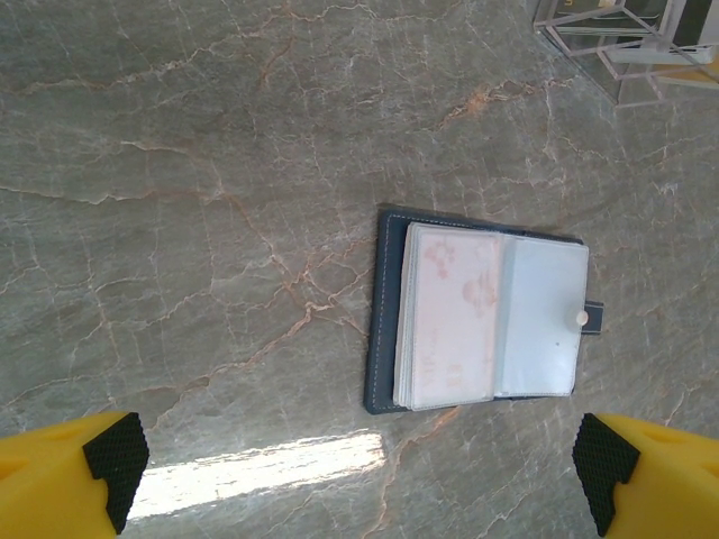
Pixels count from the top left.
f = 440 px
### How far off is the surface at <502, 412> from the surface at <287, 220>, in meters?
0.179 m.

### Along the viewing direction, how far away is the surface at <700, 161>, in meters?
0.370 m.

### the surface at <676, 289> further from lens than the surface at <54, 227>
Yes.

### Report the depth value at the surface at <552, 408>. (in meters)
0.294 m.

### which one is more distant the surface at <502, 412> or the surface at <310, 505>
The surface at <502, 412>.

